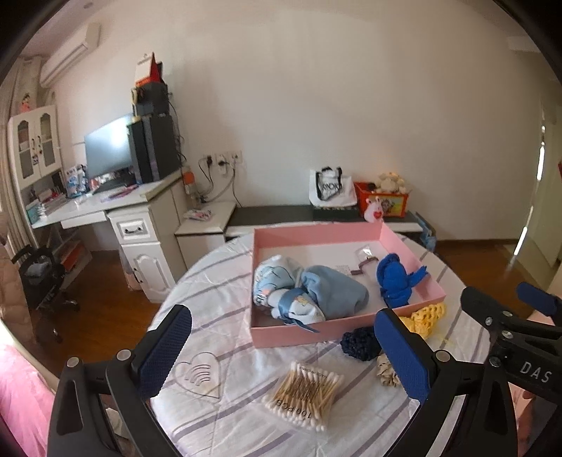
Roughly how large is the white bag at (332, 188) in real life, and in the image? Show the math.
Real size ≈ 22.0 cm
Opposite edges: (332, 169), (332, 207)
Size in the image = 207 - 169 = 38 px
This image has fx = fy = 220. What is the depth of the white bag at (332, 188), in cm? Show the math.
Depth = focal length · real size / size in the image = 220 · 22.0 / 38 = 127.4 cm
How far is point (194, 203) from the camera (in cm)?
131.0
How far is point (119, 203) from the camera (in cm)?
80.7
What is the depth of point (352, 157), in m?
1.215
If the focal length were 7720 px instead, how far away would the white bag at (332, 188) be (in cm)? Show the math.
Depth = focal length · real size / size in the image = 7720 · 22.0 / 38 = 4469.5 cm
